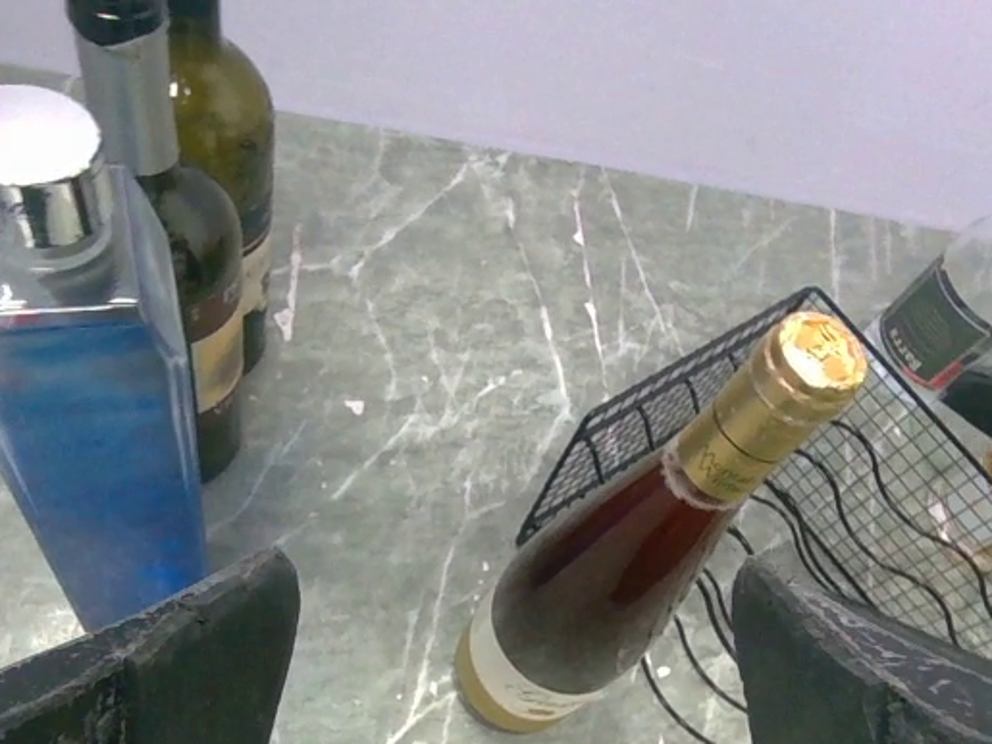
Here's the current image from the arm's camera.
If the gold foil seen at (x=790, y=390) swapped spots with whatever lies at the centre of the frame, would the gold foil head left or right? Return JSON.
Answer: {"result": "left"}
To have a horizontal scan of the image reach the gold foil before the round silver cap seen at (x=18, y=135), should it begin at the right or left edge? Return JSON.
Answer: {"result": "right"}
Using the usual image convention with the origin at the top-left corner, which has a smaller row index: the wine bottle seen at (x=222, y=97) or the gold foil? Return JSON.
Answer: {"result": "the wine bottle"}
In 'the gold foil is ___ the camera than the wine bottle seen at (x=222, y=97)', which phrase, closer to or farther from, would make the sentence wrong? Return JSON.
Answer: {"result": "farther from"}
